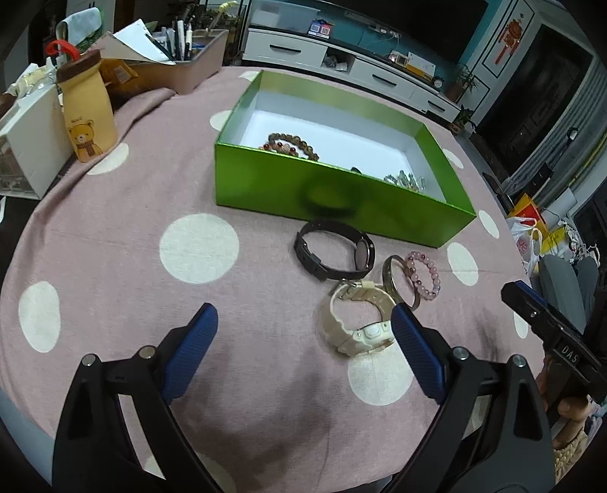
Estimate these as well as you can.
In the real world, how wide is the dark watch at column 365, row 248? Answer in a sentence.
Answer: I'd estimate 0.069 metres.
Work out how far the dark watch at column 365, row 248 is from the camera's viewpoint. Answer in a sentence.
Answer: Its depth is about 0.202 metres.
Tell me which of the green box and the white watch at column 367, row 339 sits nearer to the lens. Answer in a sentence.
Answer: Pretty sure it's the white watch.
